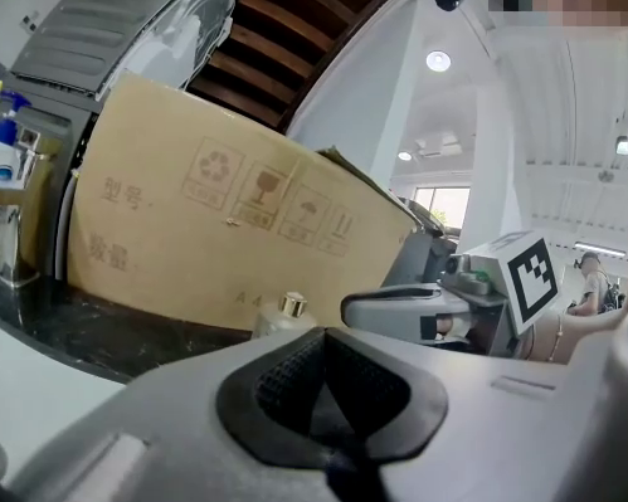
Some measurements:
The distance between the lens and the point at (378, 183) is 27.2 cm.
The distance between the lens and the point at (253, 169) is 20.2 cm.
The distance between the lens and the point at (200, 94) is 131.7 cm.
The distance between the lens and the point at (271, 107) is 153.4 cm.
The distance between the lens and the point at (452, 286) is 16.1 cm.
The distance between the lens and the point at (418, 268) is 99.7 cm.
